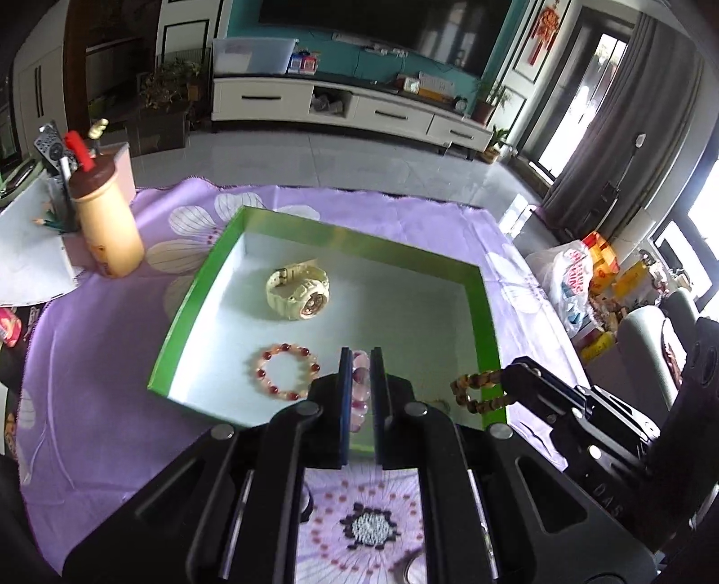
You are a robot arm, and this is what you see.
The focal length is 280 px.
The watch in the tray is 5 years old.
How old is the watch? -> 5 years old
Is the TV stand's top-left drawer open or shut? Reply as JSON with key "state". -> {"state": "shut"}
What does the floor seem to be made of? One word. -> Tile
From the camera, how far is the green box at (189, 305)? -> Depth: 19.2 centimeters.
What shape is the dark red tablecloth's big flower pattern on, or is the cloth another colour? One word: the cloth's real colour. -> Purple
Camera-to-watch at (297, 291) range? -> Looks like 25.8 centimeters.
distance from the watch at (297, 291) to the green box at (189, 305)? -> Approximately 10.2 centimeters.
